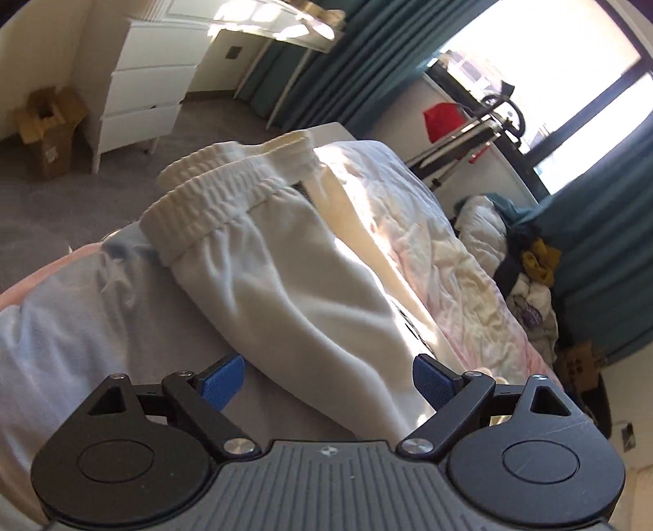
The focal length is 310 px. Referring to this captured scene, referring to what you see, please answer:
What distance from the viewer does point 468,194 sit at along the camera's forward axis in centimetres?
159.6

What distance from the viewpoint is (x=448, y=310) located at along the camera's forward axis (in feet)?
1.839

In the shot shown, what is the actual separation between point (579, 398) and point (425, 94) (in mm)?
1814

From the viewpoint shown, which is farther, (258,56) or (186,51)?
(258,56)

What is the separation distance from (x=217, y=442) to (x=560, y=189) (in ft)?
5.764

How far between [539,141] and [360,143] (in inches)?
58.87

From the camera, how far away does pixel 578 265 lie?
4.627ft

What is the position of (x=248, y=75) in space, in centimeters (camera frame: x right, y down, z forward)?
(-52.3, -135.3, 157.4)

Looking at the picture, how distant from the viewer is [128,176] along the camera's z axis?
98.4cm

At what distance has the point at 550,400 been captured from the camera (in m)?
0.074

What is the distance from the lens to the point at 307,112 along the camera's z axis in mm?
1692

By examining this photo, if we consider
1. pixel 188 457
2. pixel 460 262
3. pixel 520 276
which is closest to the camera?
pixel 188 457

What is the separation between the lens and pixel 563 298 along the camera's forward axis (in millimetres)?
1551

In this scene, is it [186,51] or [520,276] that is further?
[520,276]

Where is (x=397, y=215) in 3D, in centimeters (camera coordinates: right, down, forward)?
(12.9, -13.5, 56.1)

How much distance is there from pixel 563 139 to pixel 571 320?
1175mm

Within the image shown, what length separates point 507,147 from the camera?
4.718ft

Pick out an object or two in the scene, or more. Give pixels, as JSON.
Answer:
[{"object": "ribbed elastic waistband", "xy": [216, 199]}]
